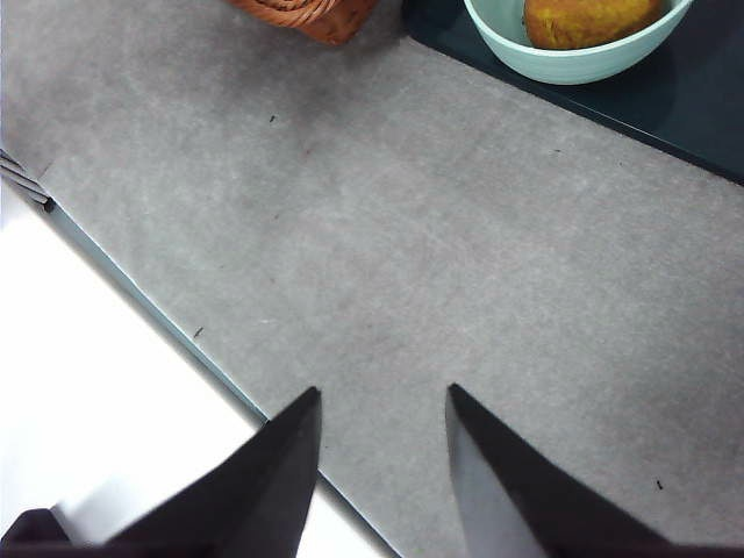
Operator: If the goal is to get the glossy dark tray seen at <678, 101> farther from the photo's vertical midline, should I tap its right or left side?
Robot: left
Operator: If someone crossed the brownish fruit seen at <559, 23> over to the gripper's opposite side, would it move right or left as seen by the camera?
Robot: left
